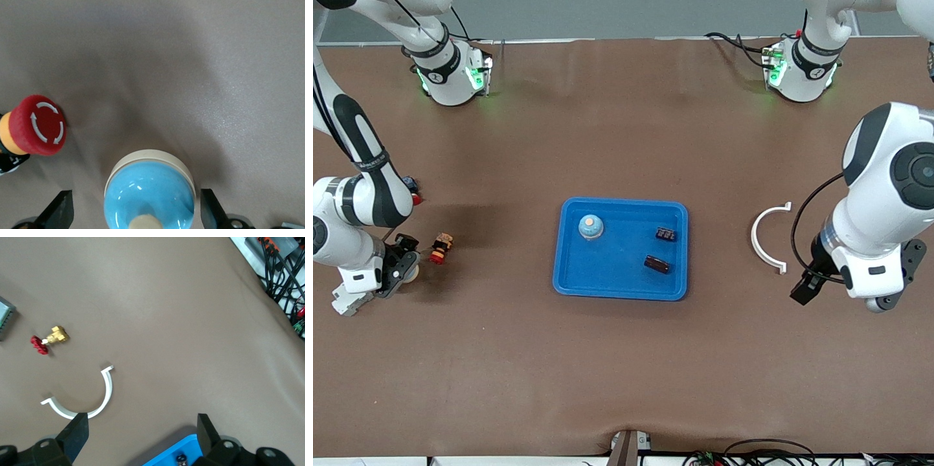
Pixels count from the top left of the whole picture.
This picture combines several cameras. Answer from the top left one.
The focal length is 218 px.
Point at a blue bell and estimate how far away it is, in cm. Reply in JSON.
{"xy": [150, 200], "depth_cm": 12.2}
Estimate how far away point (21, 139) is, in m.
0.12
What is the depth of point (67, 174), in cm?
16.1
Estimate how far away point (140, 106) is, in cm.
14.6
